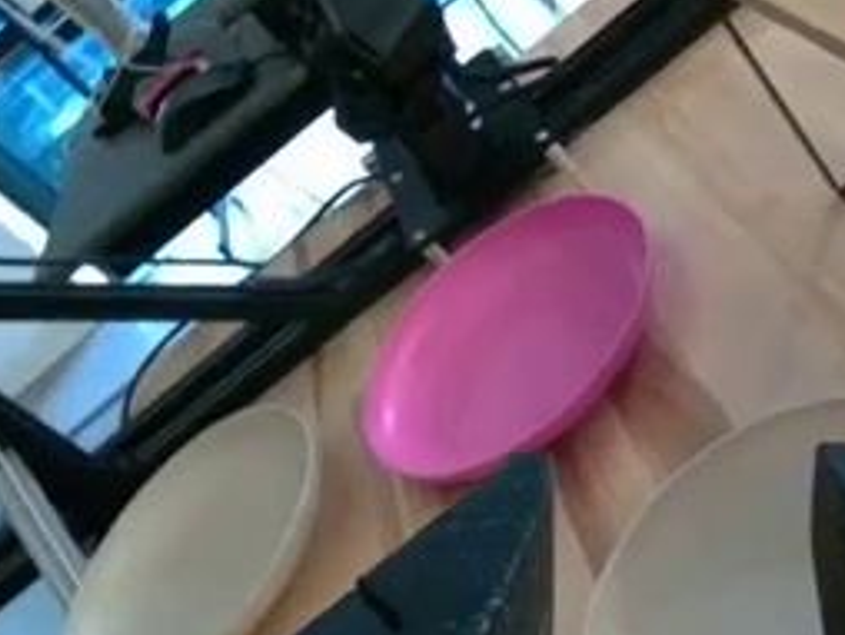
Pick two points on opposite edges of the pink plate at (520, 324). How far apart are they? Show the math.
Real size ≈ 19.2 cm
Opposite edges: (387, 467), (636, 217)
Size in pixels = √((636 - 387)² + (467 - 217)²) = 353 px
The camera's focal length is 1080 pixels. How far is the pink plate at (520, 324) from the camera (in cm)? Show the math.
Depth = focal length · real size / size in pixels = 1080 · 19.2 / 353 = 58.7 cm
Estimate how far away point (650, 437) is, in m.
0.510
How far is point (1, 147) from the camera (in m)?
3.388
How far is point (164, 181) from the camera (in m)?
1.045
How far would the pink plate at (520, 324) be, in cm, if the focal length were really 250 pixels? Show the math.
Depth = focal length · real size / size in pixels = 250 · 19.2 / 353 = 13.6 cm
